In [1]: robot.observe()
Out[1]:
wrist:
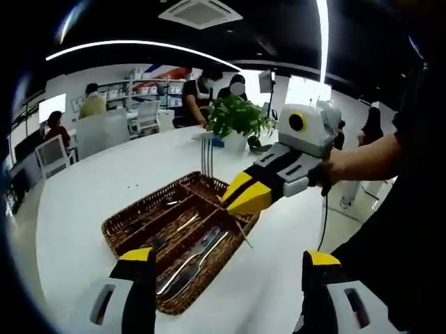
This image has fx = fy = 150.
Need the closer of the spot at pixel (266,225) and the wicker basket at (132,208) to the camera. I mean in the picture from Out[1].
the wicker basket at (132,208)
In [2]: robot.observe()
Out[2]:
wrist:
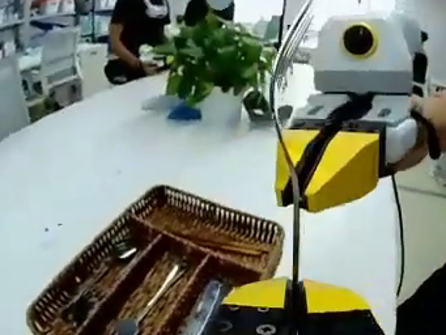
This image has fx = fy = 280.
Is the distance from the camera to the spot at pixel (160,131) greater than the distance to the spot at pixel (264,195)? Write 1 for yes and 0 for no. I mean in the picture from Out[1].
1
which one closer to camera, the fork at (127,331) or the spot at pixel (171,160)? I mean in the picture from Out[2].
the fork at (127,331)
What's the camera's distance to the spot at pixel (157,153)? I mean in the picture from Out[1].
69.5 cm
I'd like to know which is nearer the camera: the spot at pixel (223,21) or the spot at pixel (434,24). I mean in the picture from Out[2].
the spot at pixel (223,21)
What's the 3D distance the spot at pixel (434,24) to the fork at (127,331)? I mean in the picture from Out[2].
565.2 cm
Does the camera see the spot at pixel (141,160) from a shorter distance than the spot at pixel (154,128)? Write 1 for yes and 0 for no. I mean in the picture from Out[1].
1
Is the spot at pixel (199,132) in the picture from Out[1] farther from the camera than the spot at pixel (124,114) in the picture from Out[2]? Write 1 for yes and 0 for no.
1
